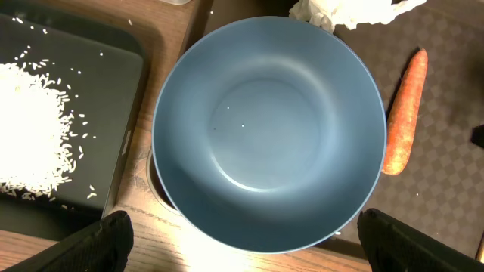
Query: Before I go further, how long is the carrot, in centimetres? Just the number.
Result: 12.8
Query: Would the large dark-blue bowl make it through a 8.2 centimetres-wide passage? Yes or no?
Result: No
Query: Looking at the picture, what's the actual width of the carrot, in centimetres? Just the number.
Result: 2.4
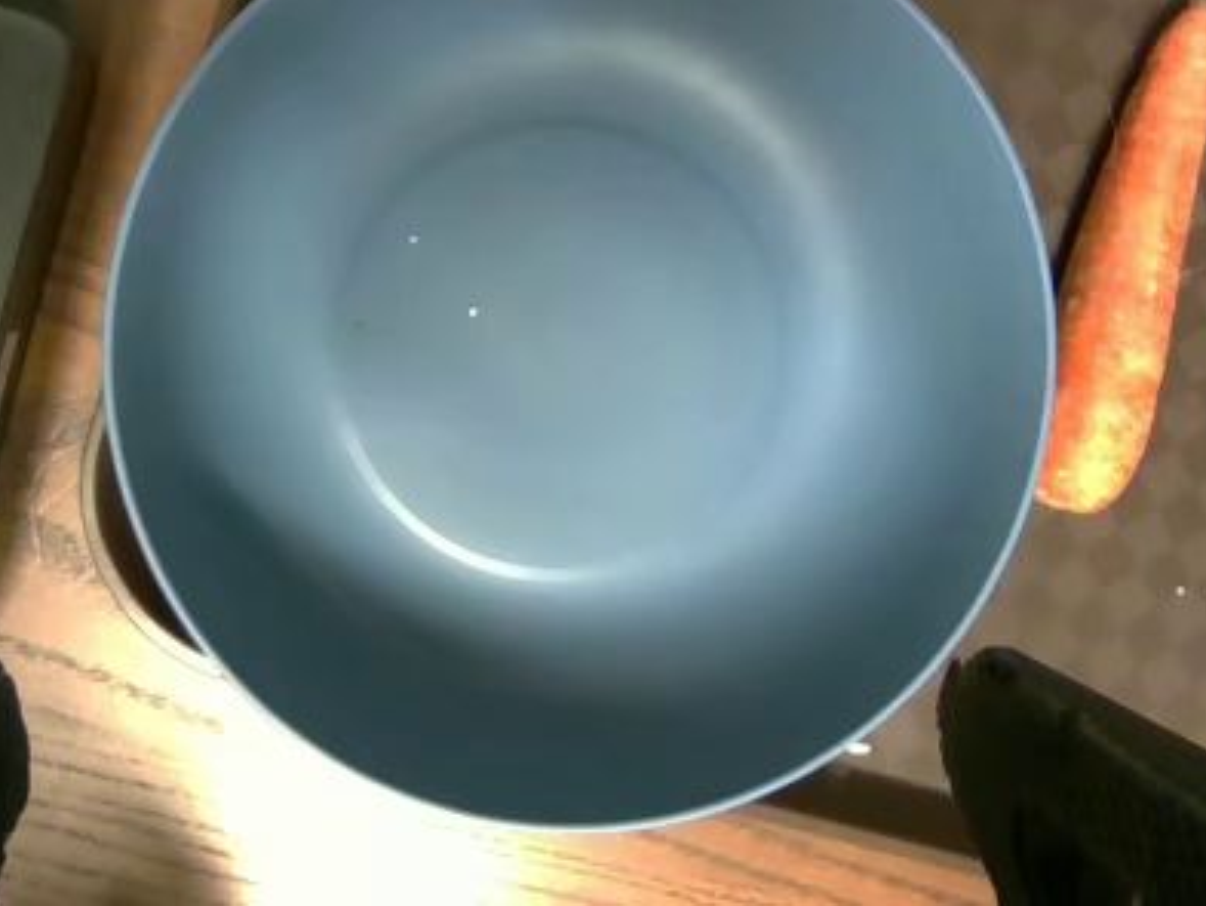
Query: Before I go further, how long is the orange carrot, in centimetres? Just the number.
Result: 12.7
